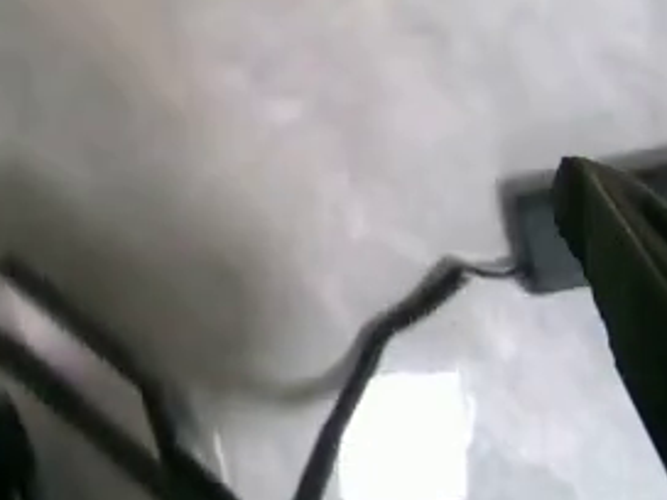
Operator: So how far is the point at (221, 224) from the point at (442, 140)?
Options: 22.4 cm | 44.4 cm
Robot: 22.4 cm
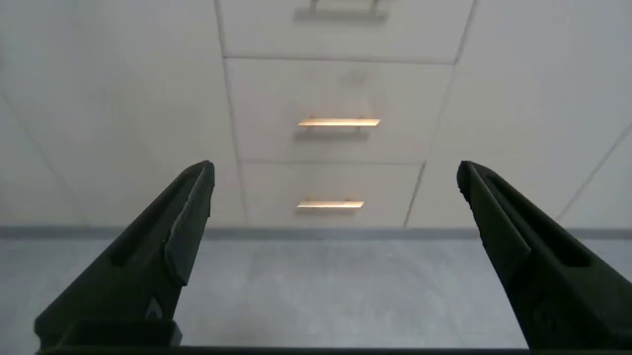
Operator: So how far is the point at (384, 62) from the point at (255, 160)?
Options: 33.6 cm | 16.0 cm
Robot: 33.6 cm
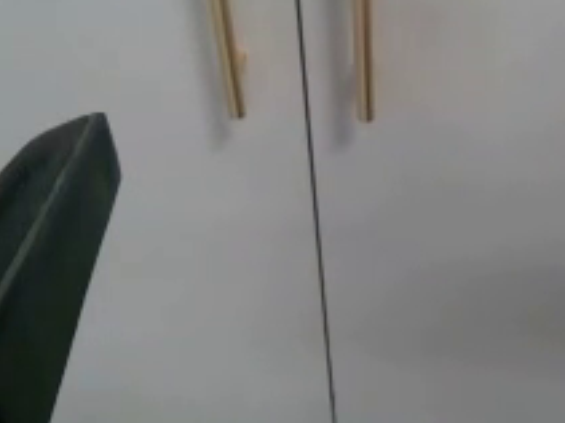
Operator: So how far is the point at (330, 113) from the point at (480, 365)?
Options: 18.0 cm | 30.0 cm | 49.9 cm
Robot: 30.0 cm
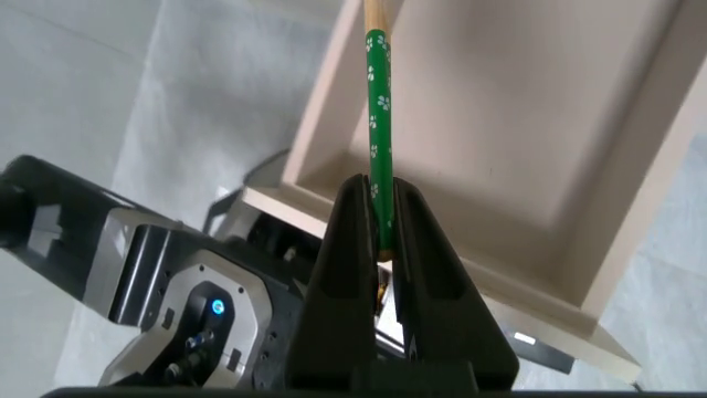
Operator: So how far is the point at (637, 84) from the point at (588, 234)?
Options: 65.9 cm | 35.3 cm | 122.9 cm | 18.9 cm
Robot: 18.9 cm
